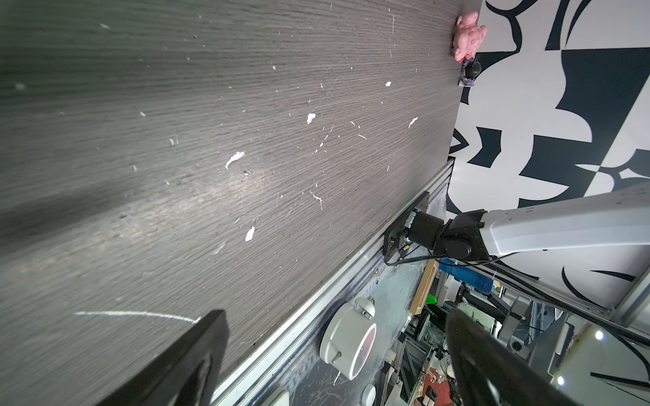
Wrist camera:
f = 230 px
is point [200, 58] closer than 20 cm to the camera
Yes.
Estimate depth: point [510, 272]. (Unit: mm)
Around 662 mm.
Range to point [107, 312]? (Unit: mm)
Around 124 mm.
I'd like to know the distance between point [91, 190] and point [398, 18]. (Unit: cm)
Around 30.3 cm.
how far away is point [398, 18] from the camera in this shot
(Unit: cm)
Around 25.5 cm.
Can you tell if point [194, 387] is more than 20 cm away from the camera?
No.
